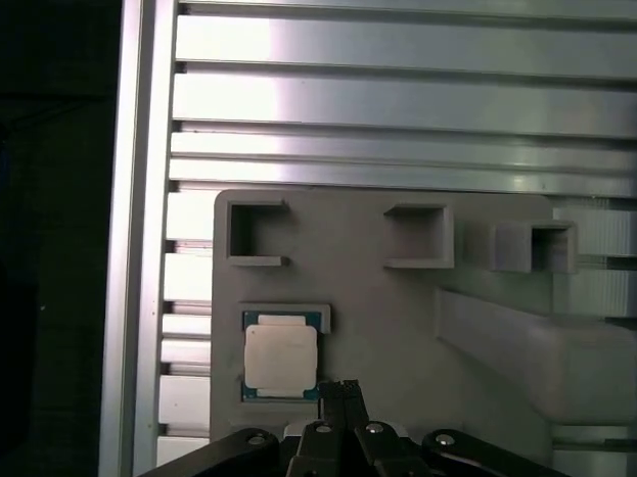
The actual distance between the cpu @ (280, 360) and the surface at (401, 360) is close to 7.7 centimetres.
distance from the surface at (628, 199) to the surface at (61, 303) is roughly 124.6 centimetres
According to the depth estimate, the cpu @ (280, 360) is 24.2 centimetres from the camera.
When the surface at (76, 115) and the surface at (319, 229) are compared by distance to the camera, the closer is the surface at (319, 229).
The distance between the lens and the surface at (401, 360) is 25.7 centimetres.
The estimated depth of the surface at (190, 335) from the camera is 26.5 centimetres.
